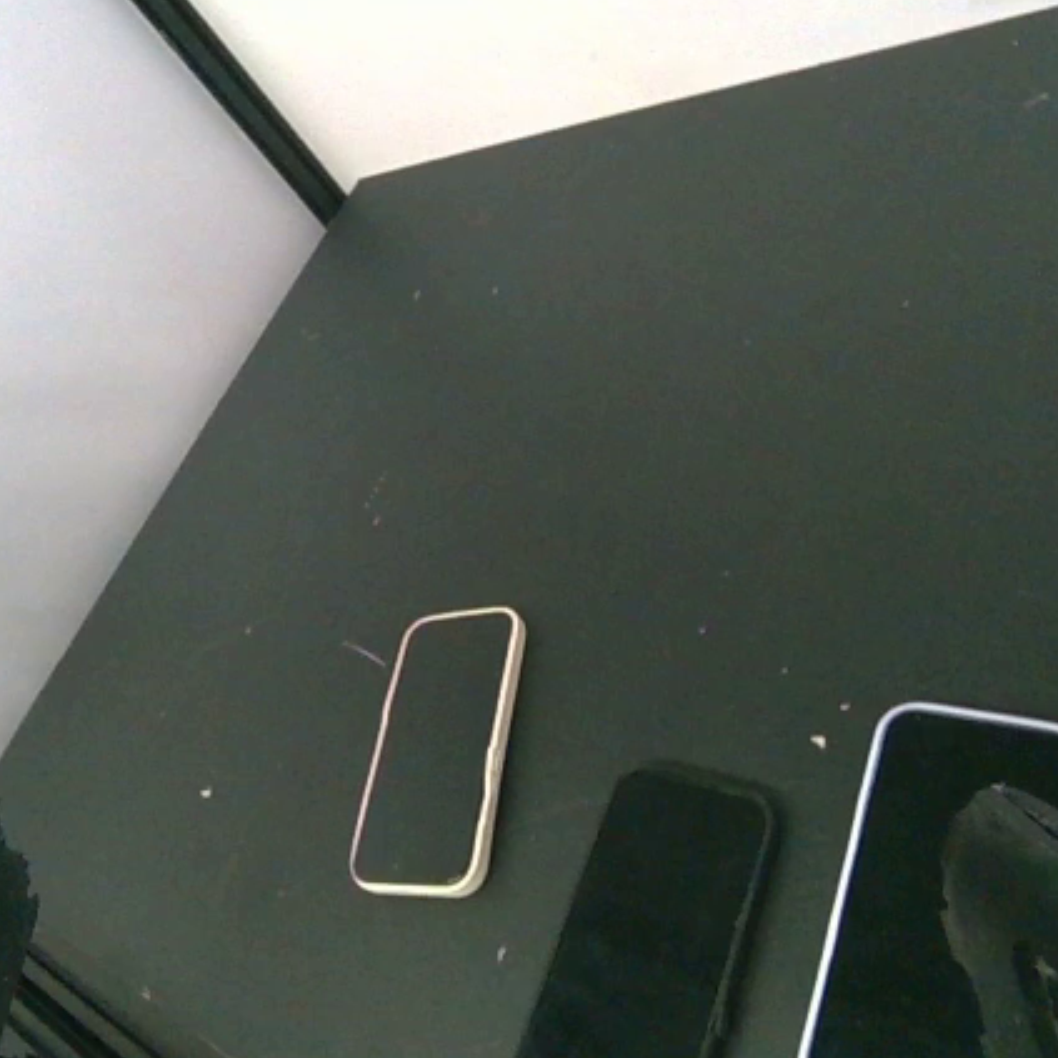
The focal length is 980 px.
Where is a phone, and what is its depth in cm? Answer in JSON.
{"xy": [631, 1011], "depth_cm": 38.0}
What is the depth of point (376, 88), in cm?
88.8
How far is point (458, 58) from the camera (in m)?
0.820
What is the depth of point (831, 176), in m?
0.604
